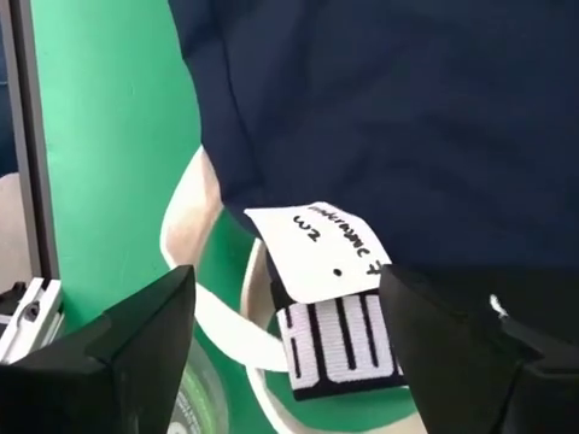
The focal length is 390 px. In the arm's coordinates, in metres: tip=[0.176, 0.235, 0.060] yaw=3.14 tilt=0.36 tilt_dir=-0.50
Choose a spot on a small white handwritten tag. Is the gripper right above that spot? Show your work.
Small white handwritten tag: at (323, 246)
Spot straight below the gripper: (295, 279)
Offset right in the picture ≈ 0.007 m
Offset up in the picture ≈ 0.008 m
Picture right, in the arm's axes = (cos(yaw), sin(yaw)) = (cos(3.14), sin(3.14)) = (-1.000, 0.002)
Picture up, in the arm's axes = (-sin(yaw), cos(yaw)) = (-0.002, -1.000)
Move = offset right × picture right + offset up × picture up = 0.007 × (-1.000, 0.002) + 0.008 × (-0.002, -1.000) = (-0.007, -0.008) m
Goal = tip + move = (0.176, 0.235) + (-0.007, -0.008) = (0.169, 0.227) m
Length of the move = √((-0.007)² + (-0.008)²) = 0.011 m
Lined up (within 0.02 m)? 0.011 < 0.02, so yes
